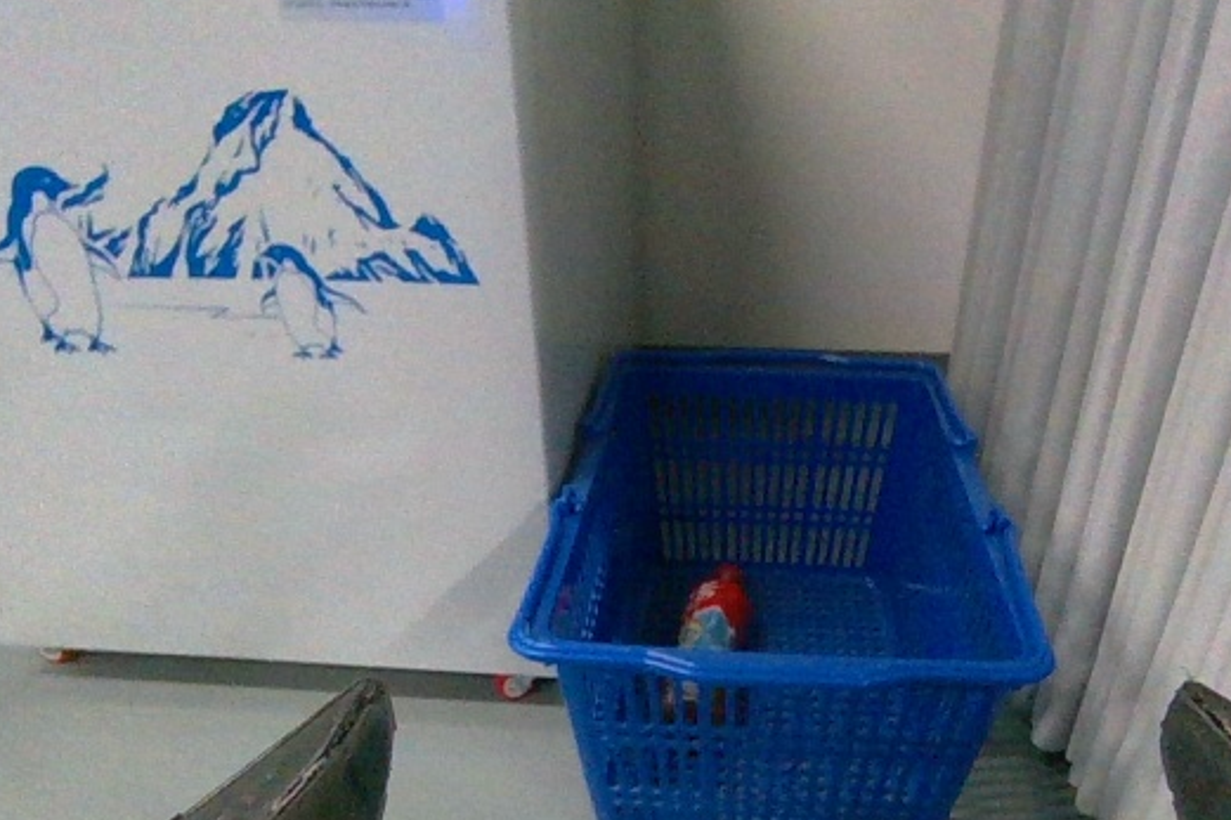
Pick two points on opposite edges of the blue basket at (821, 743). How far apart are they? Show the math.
True size ≈ 33.3 cm
Opposite edges: (527, 594), (1039, 622)
Size in the image = sqrt((1039 - 527)^2 + (622 - 594)^2) = 513 px
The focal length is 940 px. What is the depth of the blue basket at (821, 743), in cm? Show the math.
Depth = focal length * true size / size in the image = 940 * 33.3 / 513 = 61.0 cm
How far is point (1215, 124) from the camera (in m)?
0.529
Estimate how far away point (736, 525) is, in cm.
100.7
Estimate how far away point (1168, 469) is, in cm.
60.7
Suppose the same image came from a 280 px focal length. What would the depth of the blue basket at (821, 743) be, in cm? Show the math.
Depth = focal length * true size / size in the image = 280 * 33.3 / 513 = 18.2 cm
